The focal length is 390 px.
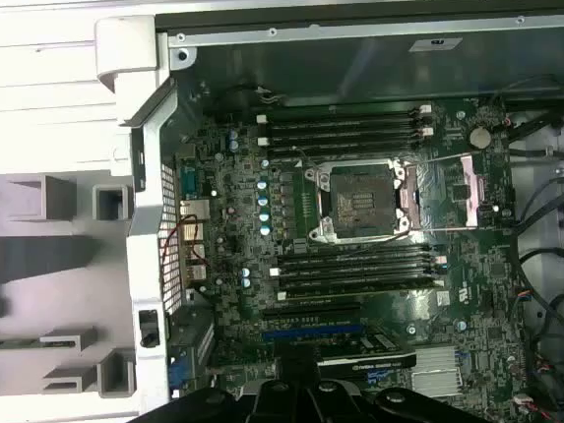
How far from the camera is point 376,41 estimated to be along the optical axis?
0.743ft

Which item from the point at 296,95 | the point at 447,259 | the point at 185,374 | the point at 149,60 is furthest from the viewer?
the point at 447,259

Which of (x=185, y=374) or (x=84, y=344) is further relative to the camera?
(x=84, y=344)

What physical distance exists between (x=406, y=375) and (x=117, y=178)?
325 mm

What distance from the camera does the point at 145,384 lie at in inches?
7.90

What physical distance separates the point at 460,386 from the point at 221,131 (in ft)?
1.052

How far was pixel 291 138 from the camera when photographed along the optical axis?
0.361 metres

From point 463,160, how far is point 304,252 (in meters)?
0.153

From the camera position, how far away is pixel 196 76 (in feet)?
0.857

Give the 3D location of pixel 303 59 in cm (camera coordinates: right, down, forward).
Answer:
(1.4, -9.6, 24.8)

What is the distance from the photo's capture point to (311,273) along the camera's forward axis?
356 mm

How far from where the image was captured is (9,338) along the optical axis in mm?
354

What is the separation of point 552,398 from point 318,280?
233 mm

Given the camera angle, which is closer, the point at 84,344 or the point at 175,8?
the point at 84,344

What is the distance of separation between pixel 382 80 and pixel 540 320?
0.277 m

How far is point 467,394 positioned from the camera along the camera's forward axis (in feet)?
1.180

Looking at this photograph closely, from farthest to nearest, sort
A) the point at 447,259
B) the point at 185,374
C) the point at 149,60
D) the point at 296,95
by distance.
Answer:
the point at 447,259 → the point at 296,95 → the point at 185,374 → the point at 149,60

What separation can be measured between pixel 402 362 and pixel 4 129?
1.360 feet

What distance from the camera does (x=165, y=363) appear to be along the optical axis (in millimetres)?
202

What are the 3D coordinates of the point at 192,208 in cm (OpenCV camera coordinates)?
(-7.5, -0.3, 32.7)

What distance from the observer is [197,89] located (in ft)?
0.919

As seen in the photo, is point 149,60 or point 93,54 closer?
point 149,60

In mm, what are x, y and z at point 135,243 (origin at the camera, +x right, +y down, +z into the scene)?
(-77, 17, 203)
